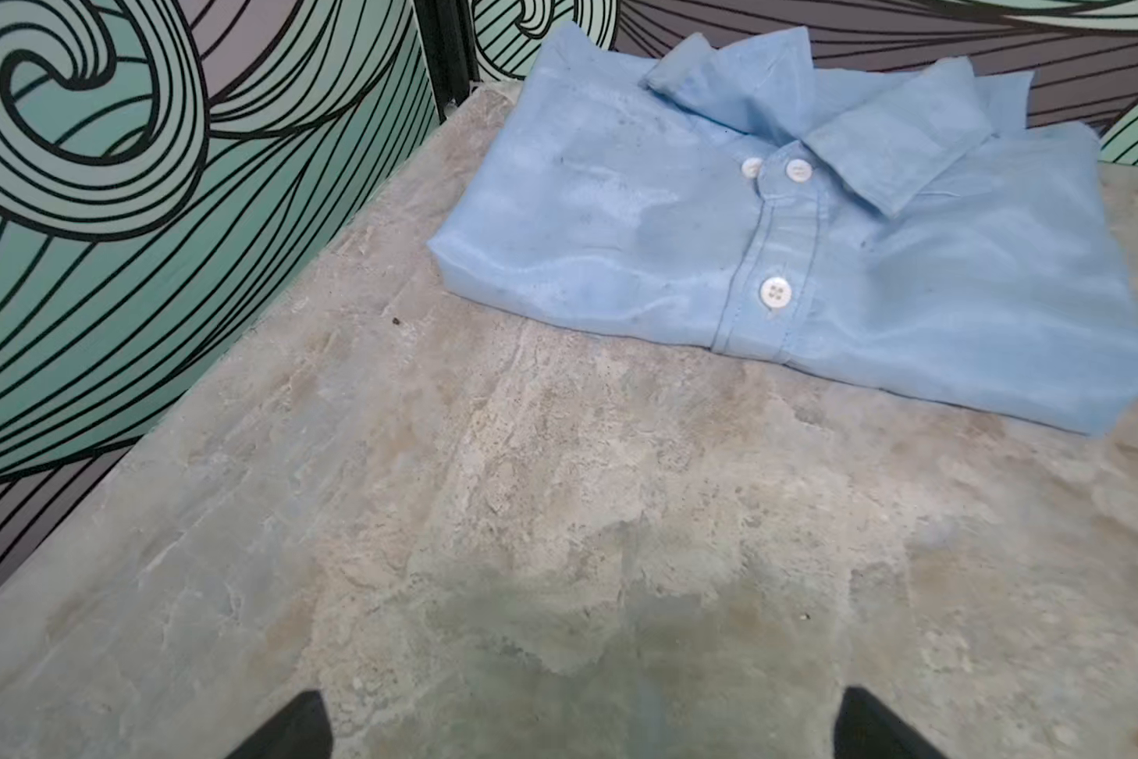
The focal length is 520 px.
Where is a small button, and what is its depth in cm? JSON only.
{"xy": [776, 290], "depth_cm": 20.1}
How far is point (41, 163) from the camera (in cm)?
20.6
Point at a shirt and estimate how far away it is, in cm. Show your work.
Pixel: (844, 225)
Edge pixels: (496, 138), (1125, 266)
Size in the image = √((1125 − 496)² + (266 − 138)²) = 642 px
Real size ≈ 26.5 cm
Depth = focal length × real size ÷ size in the image = 520 × 26.5 ÷ 642 = 21.5 cm
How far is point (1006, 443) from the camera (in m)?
0.200
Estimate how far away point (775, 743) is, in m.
0.143
